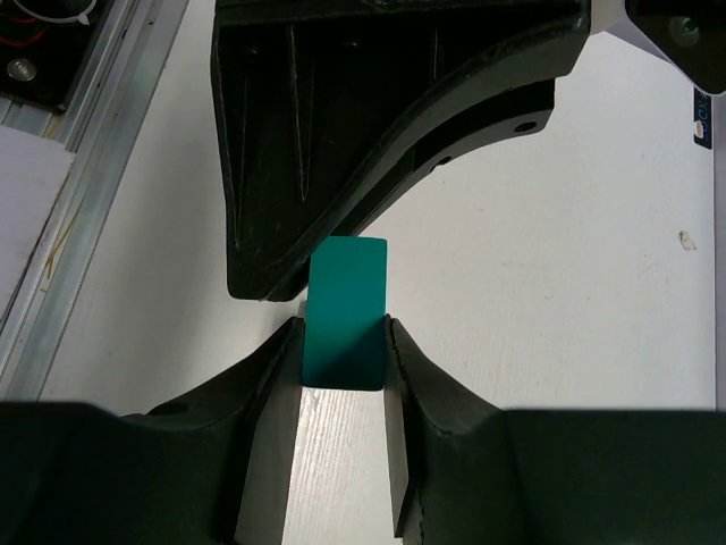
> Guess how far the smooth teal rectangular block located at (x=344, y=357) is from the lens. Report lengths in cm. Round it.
The depth is 14 cm.
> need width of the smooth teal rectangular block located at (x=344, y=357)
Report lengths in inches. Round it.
roughly 1 in
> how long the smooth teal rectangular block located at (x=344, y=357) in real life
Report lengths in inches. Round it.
It's 2 in long.
